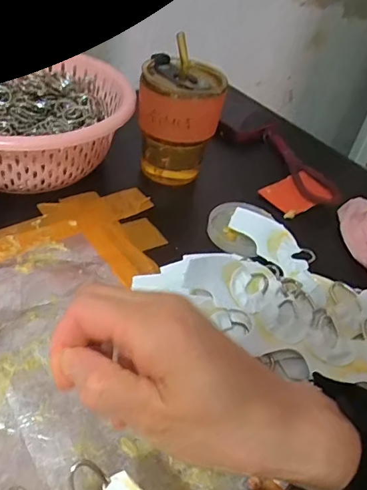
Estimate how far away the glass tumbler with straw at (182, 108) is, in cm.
46.8
